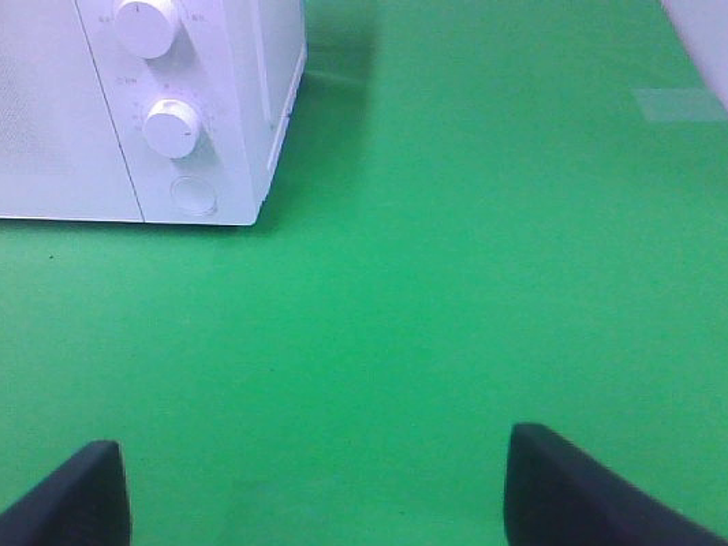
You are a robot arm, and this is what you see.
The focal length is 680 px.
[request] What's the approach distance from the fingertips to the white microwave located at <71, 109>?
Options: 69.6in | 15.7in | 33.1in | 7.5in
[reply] 15.7in
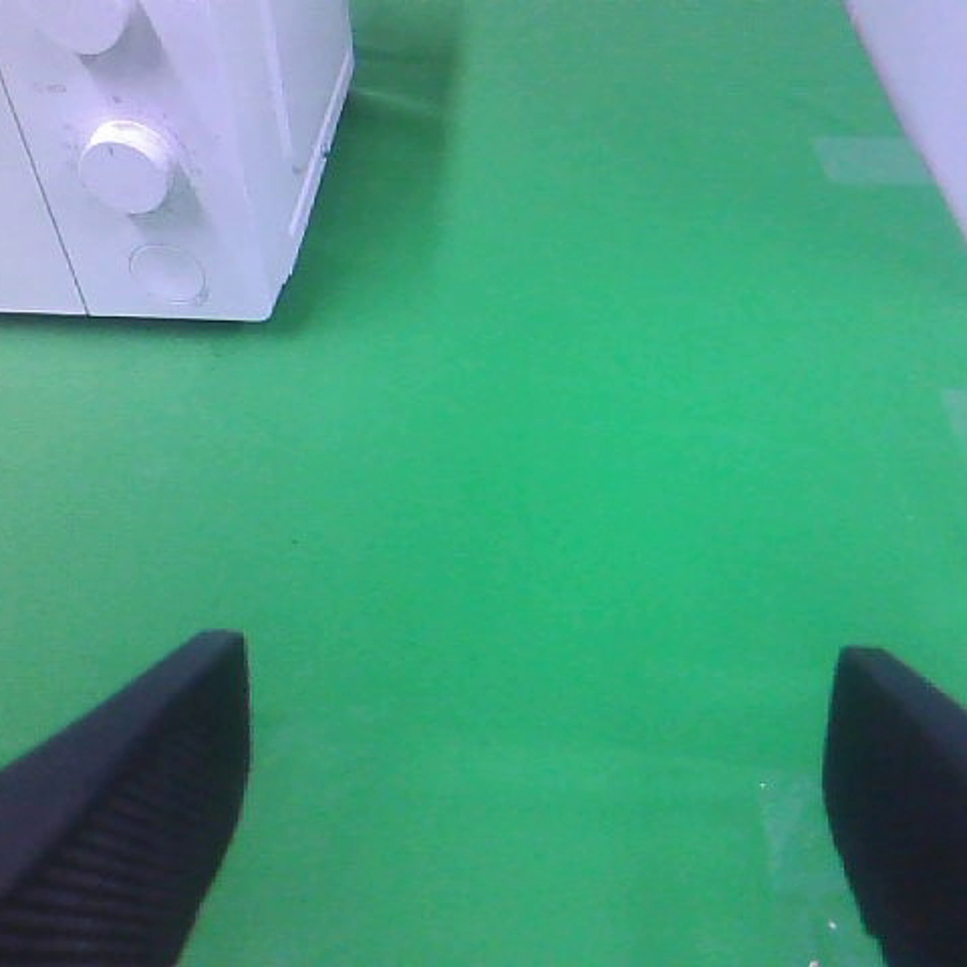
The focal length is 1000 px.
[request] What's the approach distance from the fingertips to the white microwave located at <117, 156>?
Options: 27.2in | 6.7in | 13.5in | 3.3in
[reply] 13.5in
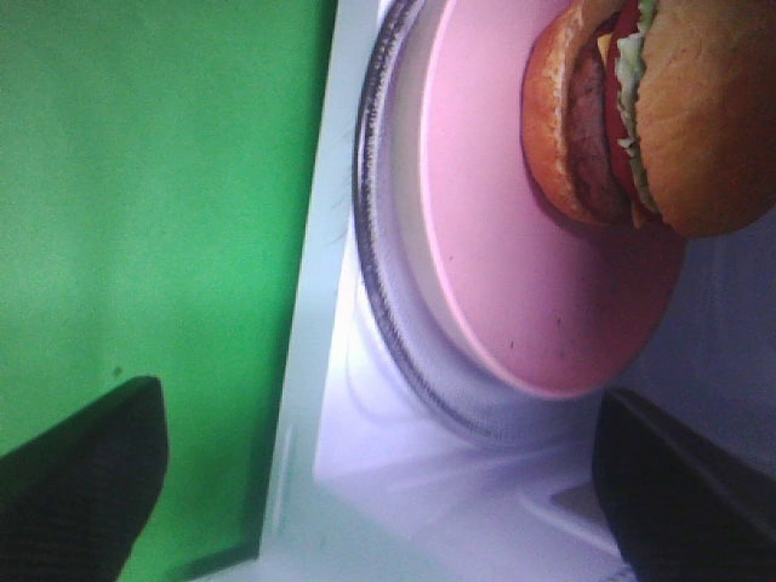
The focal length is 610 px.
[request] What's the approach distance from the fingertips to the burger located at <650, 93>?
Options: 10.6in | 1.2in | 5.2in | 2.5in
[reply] 5.2in
